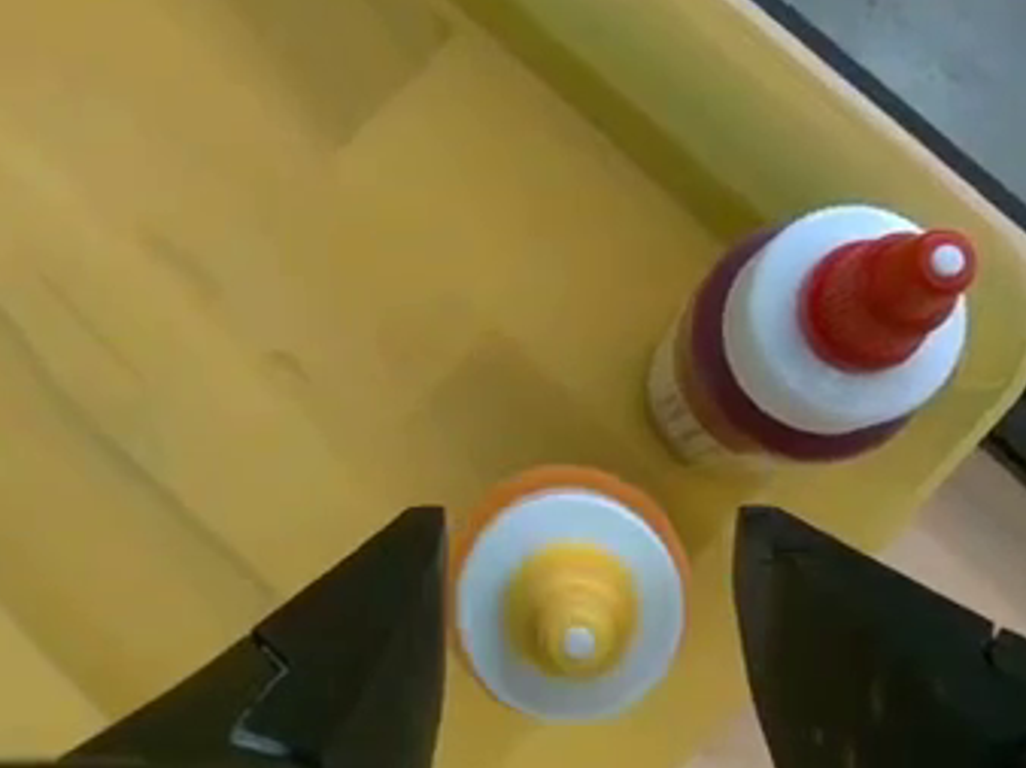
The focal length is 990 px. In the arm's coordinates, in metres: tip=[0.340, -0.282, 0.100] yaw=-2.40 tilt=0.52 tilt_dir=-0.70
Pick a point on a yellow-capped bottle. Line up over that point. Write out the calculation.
Yellow-capped bottle: pixel (575, 605)
Spot straight below the gripper: (608, 558)
Offset right in the image ≈ -0.004 m
Offset up in the image ≈ -0.006 m
Image right, in the arm's axes = (cos(yaw), sin(yaw)) = (cos(-2.40), sin(-2.40)) = (-0.737, -0.675)
Image up, in the arm's axes = (-sin(yaw), cos(yaw)) = (0.675, -0.737)
Move = offset right * image right + offset up * image up = -0.004 * (-0.737, -0.675) + (-0.006) * (0.675, -0.737) = (-0.001, 0.007) m
Target = tip + move = (0.340, -0.282) + (-0.001, 0.007) = (0.339, -0.275) m
Length of the move = sqrt((-0.001)^2 + 0.007^2) = 0.007 m
Lined up before the move (within 0.02 m)? 0.007 < 0.02, so yes
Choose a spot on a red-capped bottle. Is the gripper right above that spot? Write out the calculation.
Red-capped bottle: pixel (827, 341)
Spot straight below the gripper: (608, 558)
Offset right in the image ≈ 0.026 m
Offset up in the image ≈ 0.026 m
Image right, in the arm's axes = (cos(yaw), sin(yaw)) = (cos(-2.40), sin(-2.40)) = (-0.737, -0.675)
Image up, in the arm's axes = (-sin(yaw), cos(yaw)) = (0.675, -0.737)
Move = offset right * image right + offset up * image up = 0.026 * (-0.737, -0.675) + 0.026 * (0.675, -0.737) = (-0.002, -0.037) m
Target = tip + move = (0.340, -0.282) + (-0.002, -0.037) = (0.338, -0.319) m
Length of the move = sqrt((-0.002)^2 + (-0.037)^2) = 0.037 m
Lined up (within 0.02 m)? 0.037 >= 0.02, so no
